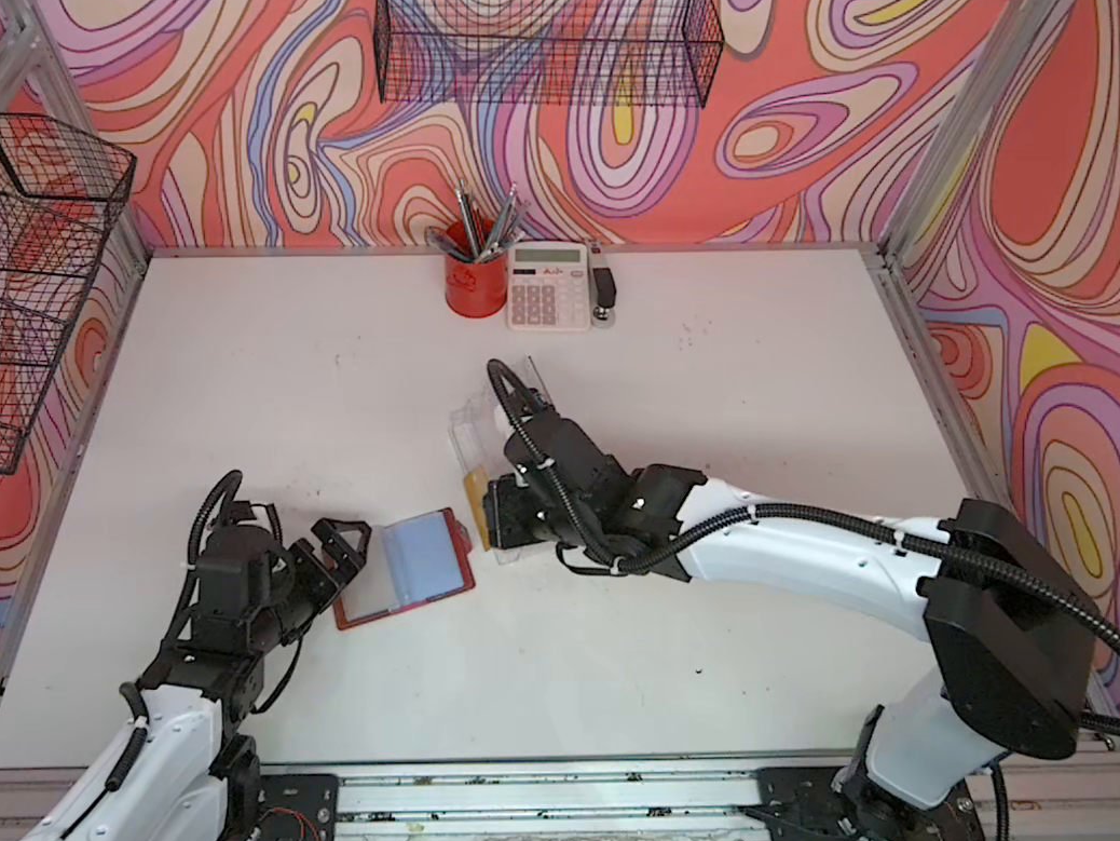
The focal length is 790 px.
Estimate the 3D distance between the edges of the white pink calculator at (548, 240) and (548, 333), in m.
0.166
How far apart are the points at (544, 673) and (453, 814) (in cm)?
16.0
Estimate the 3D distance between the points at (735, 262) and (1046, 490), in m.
0.503
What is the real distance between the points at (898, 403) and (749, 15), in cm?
55.3
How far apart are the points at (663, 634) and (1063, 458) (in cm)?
51.5
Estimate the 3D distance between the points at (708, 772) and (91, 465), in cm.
80.4
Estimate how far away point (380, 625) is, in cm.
86.7
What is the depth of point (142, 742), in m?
0.542
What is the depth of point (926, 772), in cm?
59.5
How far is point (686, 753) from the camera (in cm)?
80.1
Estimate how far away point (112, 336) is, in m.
1.178
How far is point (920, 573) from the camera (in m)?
0.469
